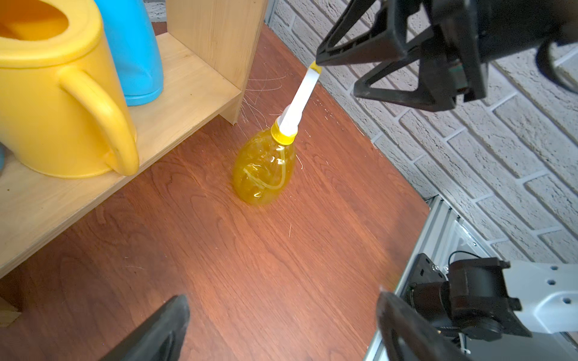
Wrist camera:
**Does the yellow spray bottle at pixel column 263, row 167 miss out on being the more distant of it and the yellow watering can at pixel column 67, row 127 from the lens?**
No.

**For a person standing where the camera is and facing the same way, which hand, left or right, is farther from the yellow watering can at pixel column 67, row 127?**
Right.

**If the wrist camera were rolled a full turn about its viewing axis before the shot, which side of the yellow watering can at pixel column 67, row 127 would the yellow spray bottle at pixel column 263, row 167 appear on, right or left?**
Right.

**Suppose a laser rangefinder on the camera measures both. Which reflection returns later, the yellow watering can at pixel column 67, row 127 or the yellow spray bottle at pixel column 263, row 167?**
The yellow spray bottle.

